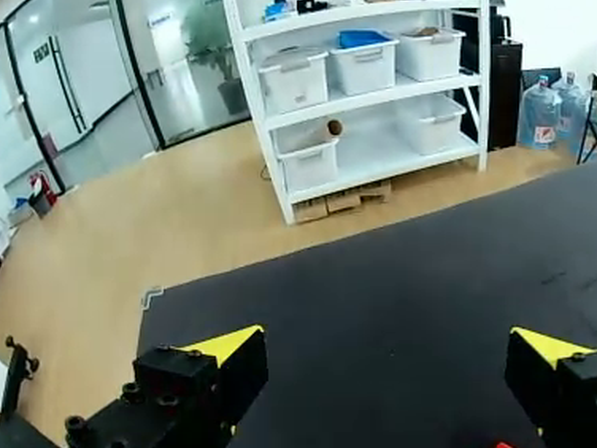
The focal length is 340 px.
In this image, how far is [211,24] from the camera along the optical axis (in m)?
2.437

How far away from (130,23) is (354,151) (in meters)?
2.345

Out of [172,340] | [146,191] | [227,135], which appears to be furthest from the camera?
[227,135]

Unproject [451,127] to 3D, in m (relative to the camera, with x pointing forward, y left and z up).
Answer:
(1.512, -0.759, 0.492)

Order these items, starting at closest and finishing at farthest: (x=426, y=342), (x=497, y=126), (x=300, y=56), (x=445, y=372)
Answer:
(x=445, y=372)
(x=426, y=342)
(x=300, y=56)
(x=497, y=126)

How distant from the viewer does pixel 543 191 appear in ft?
1.385

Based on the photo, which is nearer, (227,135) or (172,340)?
(172,340)

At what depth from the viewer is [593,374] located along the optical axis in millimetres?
48

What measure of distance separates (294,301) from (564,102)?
2049 mm

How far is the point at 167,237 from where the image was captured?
6.236ft

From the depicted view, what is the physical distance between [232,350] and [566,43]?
307.9cm

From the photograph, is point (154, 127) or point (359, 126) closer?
point (359, 126)

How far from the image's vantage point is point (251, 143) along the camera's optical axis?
260.9 centimetres

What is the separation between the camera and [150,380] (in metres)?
0.077

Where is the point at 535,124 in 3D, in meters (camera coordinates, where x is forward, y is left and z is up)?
(1.570, -1.394, 0.607)

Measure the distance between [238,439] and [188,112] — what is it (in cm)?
308.9

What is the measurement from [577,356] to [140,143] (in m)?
3.583

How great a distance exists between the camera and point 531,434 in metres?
0.198

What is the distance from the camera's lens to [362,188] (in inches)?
65.84

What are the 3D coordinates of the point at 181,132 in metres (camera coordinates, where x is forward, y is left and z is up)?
(3.033, 1.168, 0.846)

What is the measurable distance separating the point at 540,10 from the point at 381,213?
6.753 feet

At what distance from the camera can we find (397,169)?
1576mm
